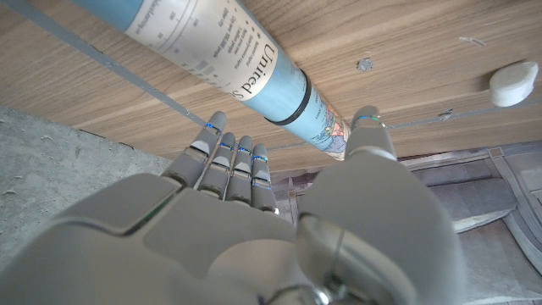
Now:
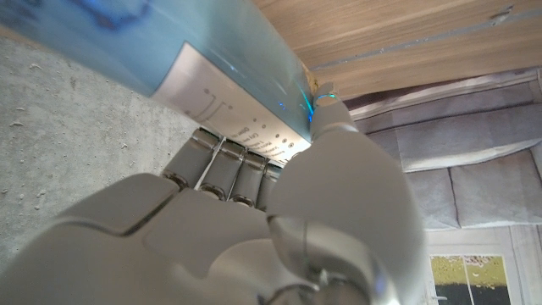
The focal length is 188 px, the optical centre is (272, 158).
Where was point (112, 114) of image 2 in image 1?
[107, 180]
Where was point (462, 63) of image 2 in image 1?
[426, 143]
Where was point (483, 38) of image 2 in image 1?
[437, 127]
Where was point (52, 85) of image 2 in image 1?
[57, 153]
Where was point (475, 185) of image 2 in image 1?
[464, 255]
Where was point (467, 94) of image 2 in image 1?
[437, 167]
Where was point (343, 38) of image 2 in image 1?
hidden
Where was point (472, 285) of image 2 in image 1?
out of view
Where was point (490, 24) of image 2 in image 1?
[440, 119]
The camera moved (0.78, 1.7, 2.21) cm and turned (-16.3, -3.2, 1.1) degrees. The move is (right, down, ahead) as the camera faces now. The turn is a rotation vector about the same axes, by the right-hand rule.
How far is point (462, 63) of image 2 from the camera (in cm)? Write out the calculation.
Same point in image 1: (426, 143)
Lens distortion: small, but non-square pixels can throw off triangulation
Depth by eye: about 41.4 cm
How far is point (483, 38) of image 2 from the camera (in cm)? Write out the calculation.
Same point in image 1: (437, 127)
Lens distortion: small, but non-square pixels can throw off triangulation
Depth by eye: about 32.8 cm
